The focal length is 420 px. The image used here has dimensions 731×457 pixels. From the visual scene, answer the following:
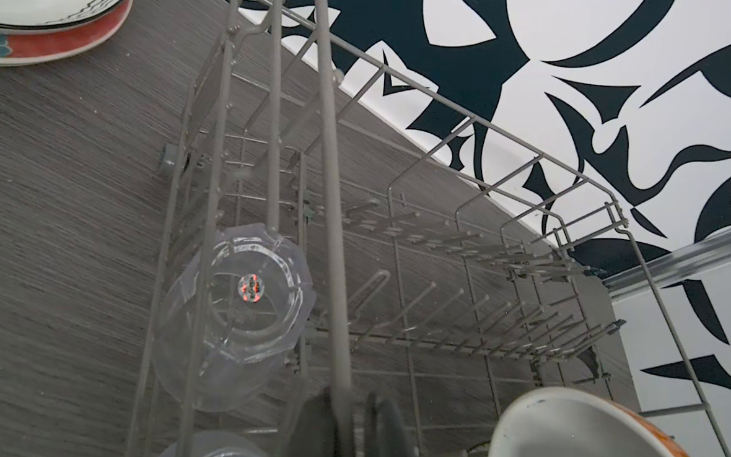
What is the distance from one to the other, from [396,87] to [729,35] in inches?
15.79

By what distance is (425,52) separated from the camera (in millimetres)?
547

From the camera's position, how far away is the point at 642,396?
740mm

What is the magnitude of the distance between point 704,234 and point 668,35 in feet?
1.315

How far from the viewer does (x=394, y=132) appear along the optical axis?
599mm

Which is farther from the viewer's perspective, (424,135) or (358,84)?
(424,135)

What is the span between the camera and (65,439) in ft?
0.794

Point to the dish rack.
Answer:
(326, 140)

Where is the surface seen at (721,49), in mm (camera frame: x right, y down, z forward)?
(437, -208, 520)

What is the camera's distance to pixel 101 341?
271mm

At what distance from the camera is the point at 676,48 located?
522mm

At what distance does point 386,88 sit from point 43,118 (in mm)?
414

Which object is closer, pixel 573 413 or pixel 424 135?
pixel 573 413

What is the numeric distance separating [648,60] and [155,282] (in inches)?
24.26

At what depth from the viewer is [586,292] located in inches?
30.81

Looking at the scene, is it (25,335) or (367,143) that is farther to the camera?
(367,143)

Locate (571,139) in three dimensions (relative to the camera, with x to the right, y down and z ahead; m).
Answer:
(0.308, -0.128, 0.636)

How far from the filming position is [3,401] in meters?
0.230
